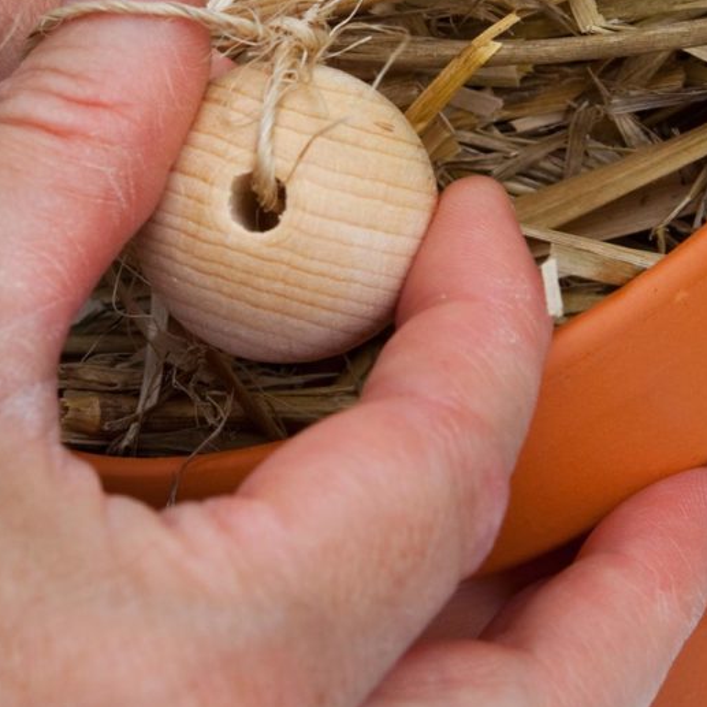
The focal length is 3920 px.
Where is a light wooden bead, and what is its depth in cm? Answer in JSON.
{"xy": [311, 229], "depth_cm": 36.2}
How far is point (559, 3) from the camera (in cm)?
38.4
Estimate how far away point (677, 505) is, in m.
0.365
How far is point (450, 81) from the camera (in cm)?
37.7
